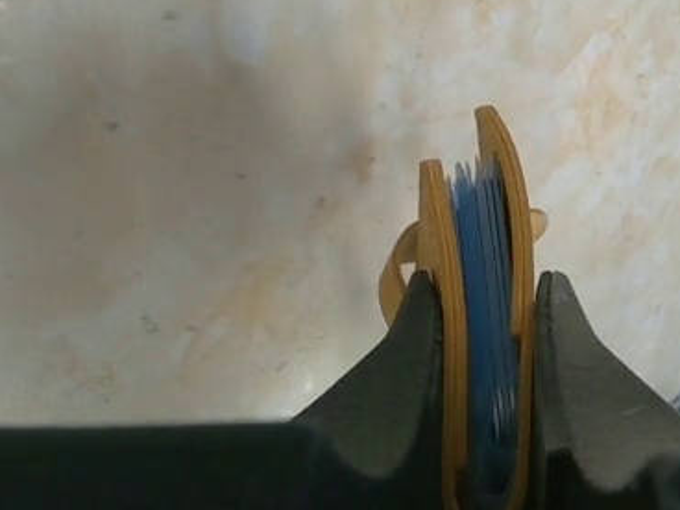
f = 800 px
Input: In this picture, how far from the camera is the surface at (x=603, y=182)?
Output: Roughly 33.1 centimetres.
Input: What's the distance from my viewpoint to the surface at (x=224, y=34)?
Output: The surface at (x=224, y=34) sits about 18.4 centimetres away.
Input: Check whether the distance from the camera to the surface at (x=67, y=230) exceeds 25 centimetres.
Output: No.
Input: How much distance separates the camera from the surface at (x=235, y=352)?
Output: 22.2 centimetres, roughly.
